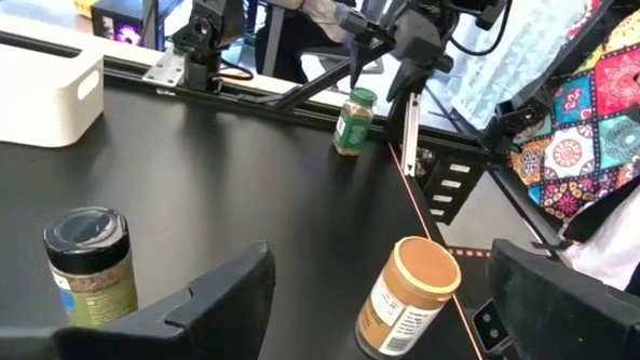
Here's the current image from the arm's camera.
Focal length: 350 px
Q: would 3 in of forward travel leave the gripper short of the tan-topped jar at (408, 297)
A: yes
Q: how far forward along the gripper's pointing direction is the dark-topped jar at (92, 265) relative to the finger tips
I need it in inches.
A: Still 3.6 in.
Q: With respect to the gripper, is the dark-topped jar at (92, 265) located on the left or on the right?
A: Left, as far as I can tell.
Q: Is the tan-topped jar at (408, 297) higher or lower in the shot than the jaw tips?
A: In the shot, the tan-topped jar at (408, 297) appears lower than the jaw tips.
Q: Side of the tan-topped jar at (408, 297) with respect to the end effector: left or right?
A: Going by the photo, right.
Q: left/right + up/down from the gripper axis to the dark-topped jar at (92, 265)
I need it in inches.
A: Move 6.7 in left and 2.3 in down.
